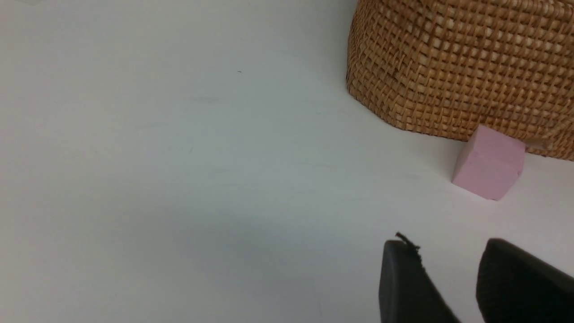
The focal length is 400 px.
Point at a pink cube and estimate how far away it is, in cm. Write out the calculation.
Pixel: (488, 162)
Opposite edges: (476, 194), (503, 134)
Span in pixels = sqrt((503 - 476)^2 + (194 - 134)^2) = 66 px
Real span ≈ 4.7 cm
Distance = focal length * real span / span in pixels = 400 * 4.7 / 66 = 28.5 cm
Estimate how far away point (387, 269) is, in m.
0.10
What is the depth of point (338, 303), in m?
0.22
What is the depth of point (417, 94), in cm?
30.7
